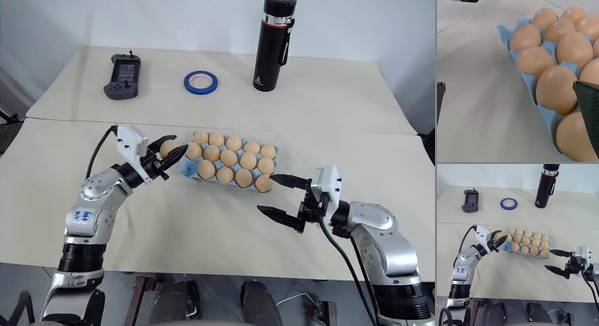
Along the optical axis, what's the offset from the spot at (439,99) to the carton at pixel (530,81)? Roughly is fine. ~10 cm.
Camera-wise, the spot at (528,155) or the spot at (548,65), which is closer? The spot at (528,155).
At what distance from the camera does the spot at (464,80) appear? Roughly is fine. ~25 cm.
Depth-wise, which is further back, the spot at (522,101) or the spot at (456,59)? The spot at (456,59).
Please tell me the depth of the spot at (498,138) as seen from the camera. Roughly is fine. ~19 cm.
